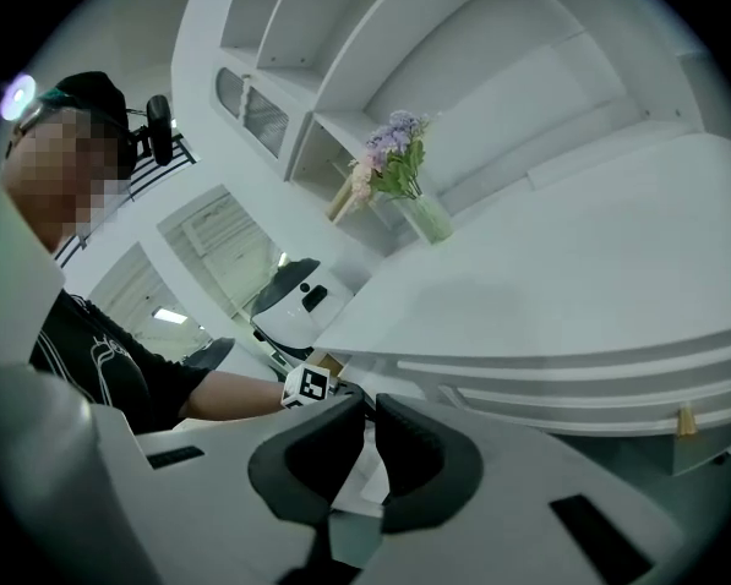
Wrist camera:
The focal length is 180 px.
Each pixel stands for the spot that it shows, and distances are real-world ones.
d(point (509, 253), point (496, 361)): 16.3 centimetres
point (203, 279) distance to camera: 251.9 centimetres
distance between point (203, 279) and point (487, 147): 371.5 centimetres
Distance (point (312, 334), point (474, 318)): 86.6 centimetres
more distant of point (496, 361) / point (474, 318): point (474, 318)
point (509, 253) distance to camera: 21.0 centimetres
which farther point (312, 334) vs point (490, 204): point (312, 334)
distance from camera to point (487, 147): 41.8 centimetres
